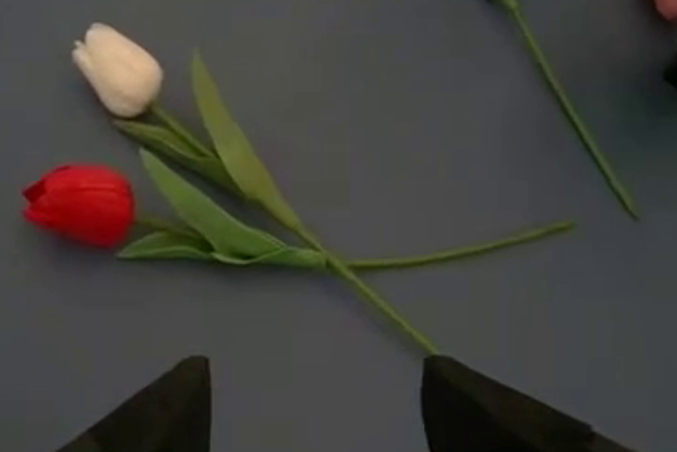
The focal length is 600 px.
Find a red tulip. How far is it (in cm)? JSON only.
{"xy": [82, 203], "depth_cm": 25.3}
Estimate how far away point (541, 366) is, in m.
0.32
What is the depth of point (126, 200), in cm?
26.1
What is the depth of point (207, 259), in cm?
29.0
